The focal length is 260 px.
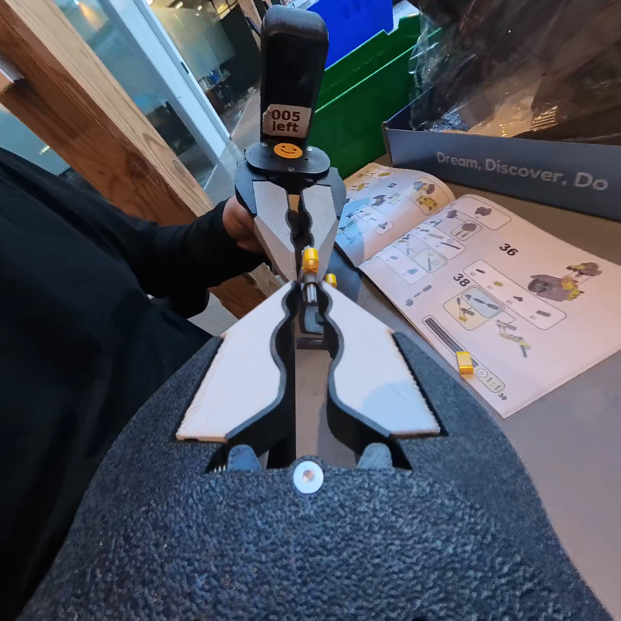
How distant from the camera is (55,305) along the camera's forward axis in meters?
0.205

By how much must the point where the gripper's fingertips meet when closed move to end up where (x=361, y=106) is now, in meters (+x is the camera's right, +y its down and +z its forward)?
(0.069, -0.259, 0.196)

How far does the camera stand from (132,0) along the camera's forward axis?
3273 mm

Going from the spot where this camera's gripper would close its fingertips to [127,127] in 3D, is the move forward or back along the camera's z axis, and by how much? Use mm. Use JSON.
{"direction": "forward", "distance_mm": 493}

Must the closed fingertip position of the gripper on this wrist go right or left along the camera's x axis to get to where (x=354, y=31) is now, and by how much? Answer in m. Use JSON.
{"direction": "right", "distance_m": 0.095}

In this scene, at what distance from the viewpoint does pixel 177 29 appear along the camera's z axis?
4111 millimetres

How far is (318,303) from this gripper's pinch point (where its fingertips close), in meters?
0.019

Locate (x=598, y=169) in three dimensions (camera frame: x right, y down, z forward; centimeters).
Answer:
(19.9, -9.7, 18.0)

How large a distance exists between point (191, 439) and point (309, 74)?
23.8 cm

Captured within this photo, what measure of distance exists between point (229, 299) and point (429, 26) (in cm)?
93.3

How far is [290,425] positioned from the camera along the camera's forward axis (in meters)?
0.212

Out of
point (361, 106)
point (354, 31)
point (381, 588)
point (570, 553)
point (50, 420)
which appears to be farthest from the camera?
point (354, 31)

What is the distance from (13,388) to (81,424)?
0.046m

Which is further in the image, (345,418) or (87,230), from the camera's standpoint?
(87,230)

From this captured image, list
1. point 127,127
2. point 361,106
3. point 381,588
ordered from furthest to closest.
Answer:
point 127,127, point 361,106, point 381,588

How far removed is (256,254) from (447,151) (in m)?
0.238

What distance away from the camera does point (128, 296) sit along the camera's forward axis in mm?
267

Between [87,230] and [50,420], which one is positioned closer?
[50,420]

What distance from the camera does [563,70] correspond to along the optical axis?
0.204 m

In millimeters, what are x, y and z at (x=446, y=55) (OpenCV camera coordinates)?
(131, -245, 250)

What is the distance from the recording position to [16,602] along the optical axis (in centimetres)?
15.9

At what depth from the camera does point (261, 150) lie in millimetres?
225

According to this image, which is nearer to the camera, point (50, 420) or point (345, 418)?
point (345, 418)

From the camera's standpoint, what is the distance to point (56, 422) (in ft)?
0.592

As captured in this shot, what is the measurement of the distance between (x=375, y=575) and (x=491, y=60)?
1.199 feet

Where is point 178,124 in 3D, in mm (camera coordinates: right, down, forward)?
(-1953, -2763, 3860)

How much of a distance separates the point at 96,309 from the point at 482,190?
0.388 m
